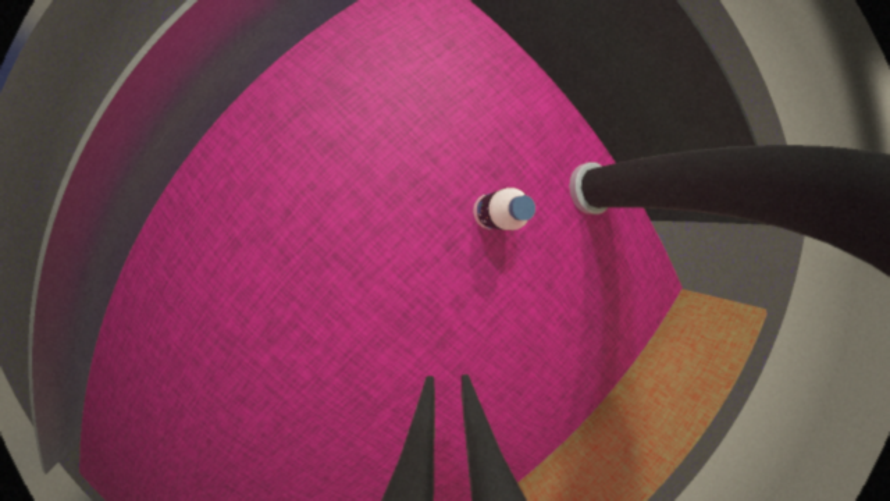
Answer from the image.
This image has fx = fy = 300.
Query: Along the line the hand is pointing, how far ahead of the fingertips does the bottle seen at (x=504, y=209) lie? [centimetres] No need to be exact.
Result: Close to 24 cm.
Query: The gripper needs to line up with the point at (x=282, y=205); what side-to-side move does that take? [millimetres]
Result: For the point at (x=282, y=205): 230 mm left.
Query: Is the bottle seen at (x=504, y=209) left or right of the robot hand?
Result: I'm going with right.
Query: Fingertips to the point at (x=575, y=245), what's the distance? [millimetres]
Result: Something like 424 mm.
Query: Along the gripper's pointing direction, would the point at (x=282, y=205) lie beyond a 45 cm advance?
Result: No
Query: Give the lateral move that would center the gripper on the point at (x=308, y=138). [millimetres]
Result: Around 195 mm left.
